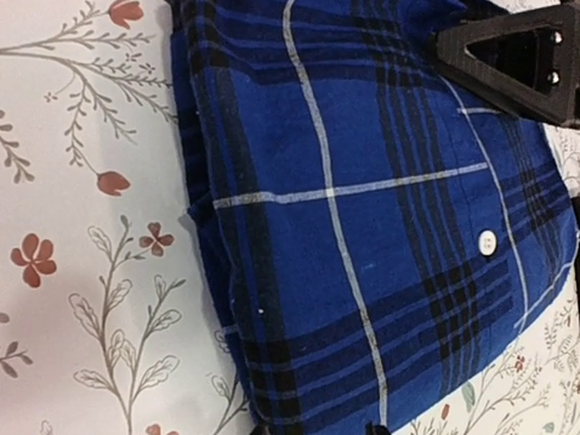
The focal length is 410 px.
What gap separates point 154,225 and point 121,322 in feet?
0.122

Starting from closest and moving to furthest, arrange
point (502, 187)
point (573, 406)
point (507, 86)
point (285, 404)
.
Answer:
point (285, 404) < point (507, 86) < point (502, 187) < point (573, 406)

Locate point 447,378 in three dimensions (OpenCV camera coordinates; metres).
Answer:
(0.072, 0.074, 0.172)

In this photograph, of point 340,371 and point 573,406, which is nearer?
point 340,371

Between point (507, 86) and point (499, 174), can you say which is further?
point (499, 174)

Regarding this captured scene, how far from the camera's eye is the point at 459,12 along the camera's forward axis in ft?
0.712

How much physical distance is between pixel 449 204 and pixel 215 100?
11.9 centimetres

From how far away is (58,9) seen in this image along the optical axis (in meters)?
0.137

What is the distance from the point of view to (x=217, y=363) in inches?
5.94

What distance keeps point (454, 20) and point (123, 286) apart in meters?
0.228

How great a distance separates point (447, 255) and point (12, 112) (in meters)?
0.191

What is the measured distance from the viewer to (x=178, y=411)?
0.140 m

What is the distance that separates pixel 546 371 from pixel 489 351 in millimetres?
147

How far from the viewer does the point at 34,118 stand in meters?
0.129

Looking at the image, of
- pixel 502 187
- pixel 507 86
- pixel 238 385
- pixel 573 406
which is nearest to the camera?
pixel 238 385

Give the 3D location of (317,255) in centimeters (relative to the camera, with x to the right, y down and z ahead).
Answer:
(1.0, 1.4, 14.9)

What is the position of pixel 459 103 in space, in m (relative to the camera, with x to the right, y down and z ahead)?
(0.091, -0.063, 0.206)

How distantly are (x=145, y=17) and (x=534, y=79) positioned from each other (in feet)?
0.625

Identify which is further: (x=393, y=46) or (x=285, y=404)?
(x=393, y=46)

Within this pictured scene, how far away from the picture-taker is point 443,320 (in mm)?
173

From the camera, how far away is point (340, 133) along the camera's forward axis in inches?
6.49

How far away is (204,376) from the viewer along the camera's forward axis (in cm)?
14.7

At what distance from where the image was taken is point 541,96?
0.174m
